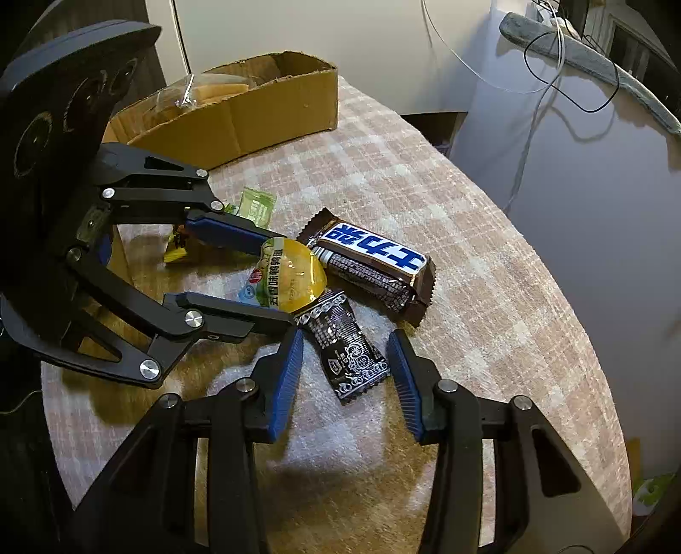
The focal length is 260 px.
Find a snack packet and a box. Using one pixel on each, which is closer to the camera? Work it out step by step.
Snack packet: at (290, 273), depth ≈ 12.5 cm
Box: at (256, 115), depth ≈ 18.0 cm
Depths: 12.5 < 18.0
Closer: snack packet
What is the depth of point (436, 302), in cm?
13.7
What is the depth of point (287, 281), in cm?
12.5
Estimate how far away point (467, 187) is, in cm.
18.8
